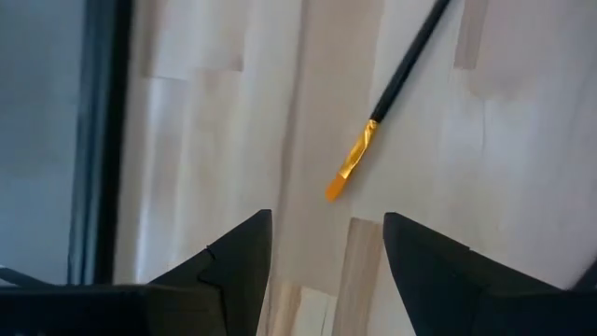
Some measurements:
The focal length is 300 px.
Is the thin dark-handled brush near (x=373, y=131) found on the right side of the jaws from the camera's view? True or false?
True
